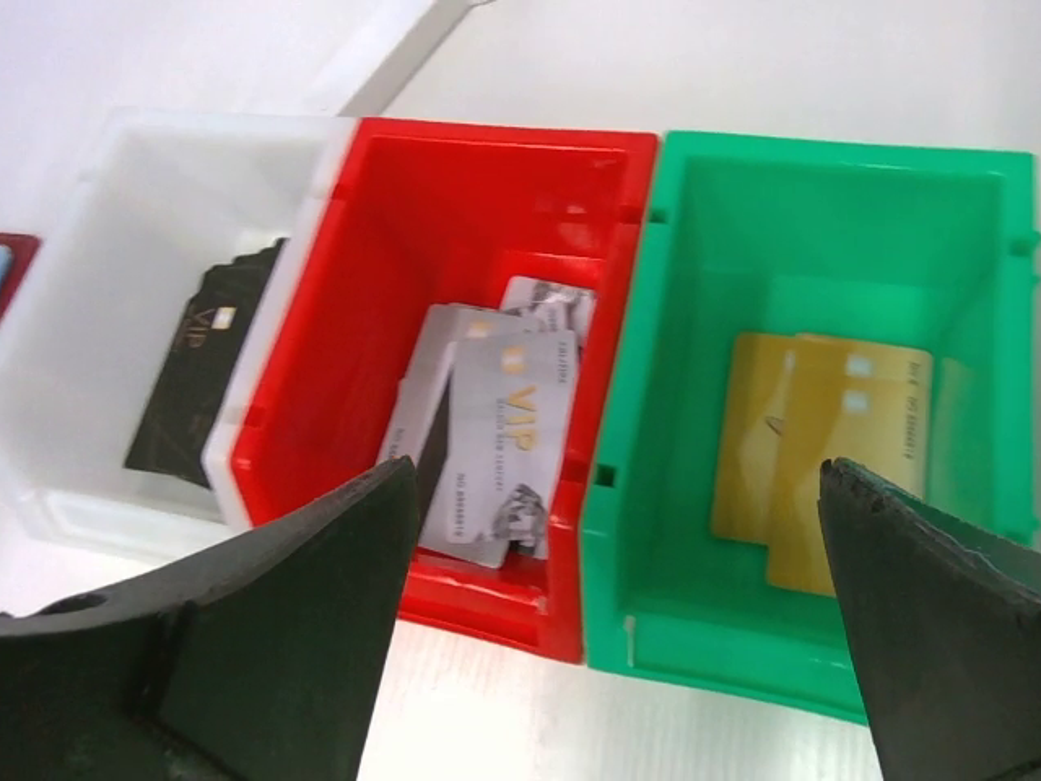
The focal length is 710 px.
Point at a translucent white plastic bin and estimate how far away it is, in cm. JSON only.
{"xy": [202, 186], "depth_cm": 32.5}
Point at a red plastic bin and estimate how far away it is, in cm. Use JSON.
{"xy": [470, 204], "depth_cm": 29.6}
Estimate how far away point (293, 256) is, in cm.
25.6
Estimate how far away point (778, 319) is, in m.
0.295
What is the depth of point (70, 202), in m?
0.287
